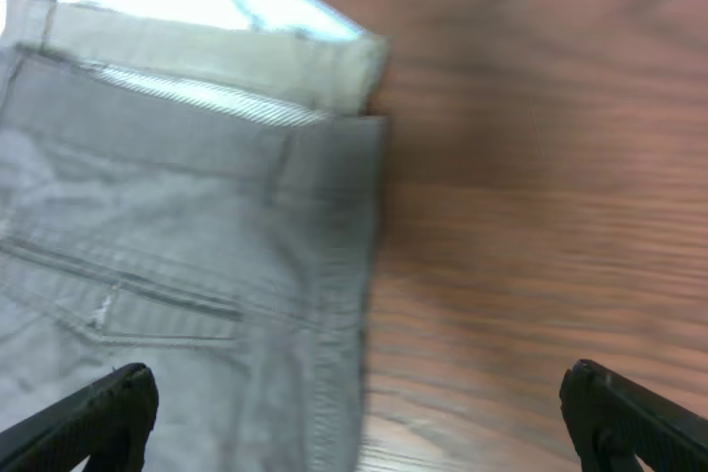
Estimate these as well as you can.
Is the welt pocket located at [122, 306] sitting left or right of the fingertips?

left

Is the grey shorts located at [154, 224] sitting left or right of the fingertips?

left

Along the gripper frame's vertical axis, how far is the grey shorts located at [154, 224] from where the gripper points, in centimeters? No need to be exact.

down by 2 cm

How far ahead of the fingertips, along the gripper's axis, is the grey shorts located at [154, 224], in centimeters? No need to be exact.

about 13 cm

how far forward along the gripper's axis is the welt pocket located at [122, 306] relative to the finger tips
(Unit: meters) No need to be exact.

about 0.10 m

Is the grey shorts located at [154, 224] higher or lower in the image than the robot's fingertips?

higher

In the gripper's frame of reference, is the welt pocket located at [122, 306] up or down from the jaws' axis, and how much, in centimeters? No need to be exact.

down by 5 cm

